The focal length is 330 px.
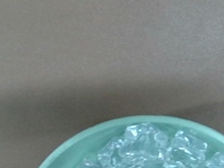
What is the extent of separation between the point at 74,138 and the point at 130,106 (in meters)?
0.056

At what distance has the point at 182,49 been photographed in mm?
200

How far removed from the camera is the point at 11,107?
0.221m

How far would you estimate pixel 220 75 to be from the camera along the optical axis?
0.196m

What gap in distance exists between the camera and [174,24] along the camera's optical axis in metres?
0.200

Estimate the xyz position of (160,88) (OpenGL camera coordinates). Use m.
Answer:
(0.030, -0.003, -0.203)

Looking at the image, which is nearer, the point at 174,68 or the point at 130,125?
the point at 130,125

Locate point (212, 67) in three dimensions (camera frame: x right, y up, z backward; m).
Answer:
(0.061, 0.010, -0.197)

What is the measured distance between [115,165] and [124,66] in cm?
6.0

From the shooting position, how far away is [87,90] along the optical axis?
0.211 m

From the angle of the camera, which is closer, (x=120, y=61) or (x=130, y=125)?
(x=130, y=125)

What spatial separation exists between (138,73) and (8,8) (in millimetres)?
88

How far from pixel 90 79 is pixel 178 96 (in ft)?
0.180

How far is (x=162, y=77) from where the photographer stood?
0.203 metres

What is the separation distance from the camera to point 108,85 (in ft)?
0.685

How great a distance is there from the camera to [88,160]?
18.5 centimetres

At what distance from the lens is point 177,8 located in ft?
0.655

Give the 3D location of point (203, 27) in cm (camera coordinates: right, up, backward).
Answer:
(5.5, 3.4, -19.7)

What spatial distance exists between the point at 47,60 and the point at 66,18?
2.8 centimetres

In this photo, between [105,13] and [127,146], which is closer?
[127,146]

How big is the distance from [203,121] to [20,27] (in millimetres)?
127
